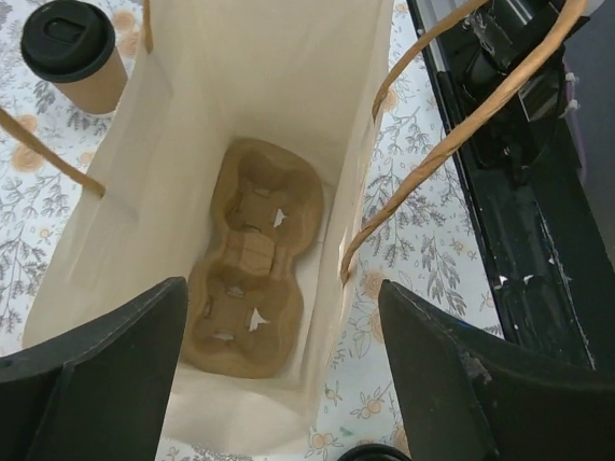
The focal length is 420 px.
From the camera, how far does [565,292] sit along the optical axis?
0.436 meters

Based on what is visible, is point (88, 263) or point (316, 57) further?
point (316, 57)

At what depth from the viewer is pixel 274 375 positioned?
38.7cm

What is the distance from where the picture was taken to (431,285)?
0.432 metres

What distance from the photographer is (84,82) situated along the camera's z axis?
1.313ft

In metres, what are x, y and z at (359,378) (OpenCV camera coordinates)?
(0.049, 0.141, 0.401)

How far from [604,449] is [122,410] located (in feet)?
0.282

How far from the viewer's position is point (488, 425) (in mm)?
70

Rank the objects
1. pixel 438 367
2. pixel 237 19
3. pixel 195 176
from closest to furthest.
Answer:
pixel 438 367 → pixel 237 19 → pixel 195 176

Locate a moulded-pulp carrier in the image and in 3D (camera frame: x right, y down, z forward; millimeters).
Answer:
[252, 260], at (-50, 27, 382)

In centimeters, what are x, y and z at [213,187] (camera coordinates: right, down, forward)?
(-8.5, -3.8, 37.9)

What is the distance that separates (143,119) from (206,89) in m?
0.102

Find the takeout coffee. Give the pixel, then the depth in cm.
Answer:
(73, 64), 38.1 cm

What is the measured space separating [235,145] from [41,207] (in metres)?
0.229

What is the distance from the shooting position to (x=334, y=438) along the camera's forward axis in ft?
1.260

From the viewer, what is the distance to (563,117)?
500mm

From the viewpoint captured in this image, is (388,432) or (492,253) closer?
(388,432)

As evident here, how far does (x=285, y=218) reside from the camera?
1.436 ft

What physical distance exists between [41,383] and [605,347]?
0.498 metres
